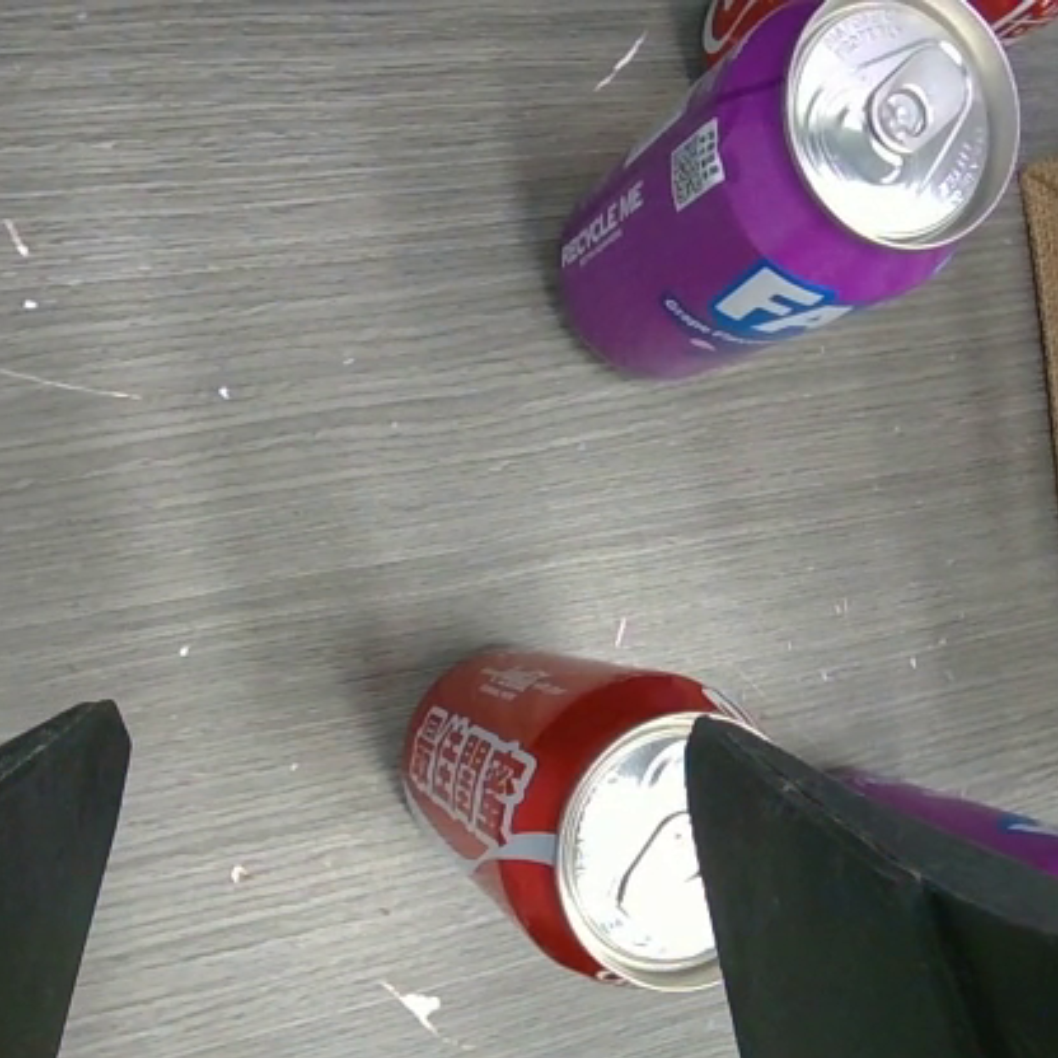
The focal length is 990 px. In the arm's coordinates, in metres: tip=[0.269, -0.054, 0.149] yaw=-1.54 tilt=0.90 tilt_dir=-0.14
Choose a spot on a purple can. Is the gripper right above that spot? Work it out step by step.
Purple can: at (820, 171)
Spot straight below the gripper: (299, 673)
Error right in the picture ≈ 0.087 m
Error up in the picture ≈ 0.104 m
Picture right, in the arm's axes = (cos(yaw), sin(yaw)) = (cos(-1.54), sin(-1.54)) = (0.031, -1.000)
Picture up, in the arm's axes = (-sin(yaw), cos(yaw)) = (1.000, 0.031)
Move = error right × picture right + error up × picture up = 0.087 × (0.031, -1.000) + 0.104 × (1.000, 0.031) = (0.107, -0.084) m
New position = tip + move = (0.269, -0.054) + (0.107, -0.084) = (0.376, -0.138) m
Distance to move = √(0.107² + (-0.084)²) = 0.136 m
Lined up (within 0.02 m)? 0.136 ≥ 0.02, so no
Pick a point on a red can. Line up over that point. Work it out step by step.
Red can: at (545, 761)
Spot straight below the gripper: (299, 673)
Error right in the picture ≈ 0.036 m
Error up in the picture ≈ -0.011 m
Picture right, in the arm's axes = (cos(yaw), sin(yaw)) = (cos(-1.54), sin(-1.54)) = (0.031, -1.000)
Picture up, in the arm's axes = (-sin(yaw), cos(yaw)) = (1.000, 0.031)
Move = error right × picture right + error up × picture up = 0.036 × (0.031, -1.000) + (-0.011) × (1.000, 0.031) = (-0.010, -0.036) m
New position = tip + move = (0.269, -0.054) + (-0.010, -0.036) = (0.259, -0.090) m
Distance to move = √((-0.010)² + (-0.036)²) = 0.037 m
Lined up already (within 0.02 m)? 0.037 ≥ 0.02, so no
